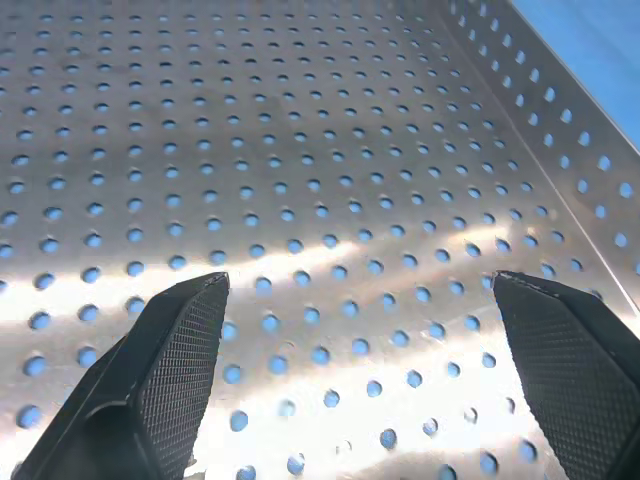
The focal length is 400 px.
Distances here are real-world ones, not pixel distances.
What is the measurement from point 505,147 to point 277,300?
156mm

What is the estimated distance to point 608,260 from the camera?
0.18 m

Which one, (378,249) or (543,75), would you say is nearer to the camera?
(378,249)

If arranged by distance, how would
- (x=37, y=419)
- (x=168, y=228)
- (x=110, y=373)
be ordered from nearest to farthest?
(x=110, y=373)
(x=37, y=419)
(x=168, y=228)

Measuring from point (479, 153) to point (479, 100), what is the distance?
4.4 centimetres

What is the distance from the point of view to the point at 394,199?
191 mm

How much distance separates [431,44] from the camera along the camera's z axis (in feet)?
0.85

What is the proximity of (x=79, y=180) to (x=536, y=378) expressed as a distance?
18.6 centimetres

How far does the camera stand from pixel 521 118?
22.5 cm

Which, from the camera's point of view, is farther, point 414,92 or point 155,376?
point 414,92

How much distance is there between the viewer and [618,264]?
7.24 inches

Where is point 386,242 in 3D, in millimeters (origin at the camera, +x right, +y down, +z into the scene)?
(32, 1, 178)

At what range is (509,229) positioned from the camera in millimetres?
191

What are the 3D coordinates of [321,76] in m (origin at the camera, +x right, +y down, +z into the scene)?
(0.003, -0.095, 0.228)

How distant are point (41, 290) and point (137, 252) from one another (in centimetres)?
3.6

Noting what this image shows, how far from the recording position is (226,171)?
18.6 centimetres

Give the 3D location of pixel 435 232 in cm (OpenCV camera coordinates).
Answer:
(5.6, -0.3, 18.5)

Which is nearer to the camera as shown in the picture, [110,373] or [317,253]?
[110,373]

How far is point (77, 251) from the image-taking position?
0.511 ft

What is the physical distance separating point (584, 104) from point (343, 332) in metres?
0.17

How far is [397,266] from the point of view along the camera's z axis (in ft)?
0.57

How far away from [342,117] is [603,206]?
0.457 feet

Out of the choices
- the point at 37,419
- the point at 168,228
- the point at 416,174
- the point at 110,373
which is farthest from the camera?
the point at 416,174
